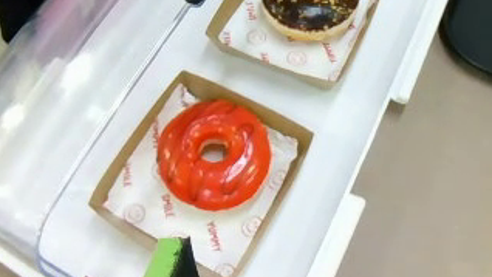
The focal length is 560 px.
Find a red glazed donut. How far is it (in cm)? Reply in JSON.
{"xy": [208, 184], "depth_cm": 41.8}
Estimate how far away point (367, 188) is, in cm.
46.9
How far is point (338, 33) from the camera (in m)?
0.527
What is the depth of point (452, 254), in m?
0.441
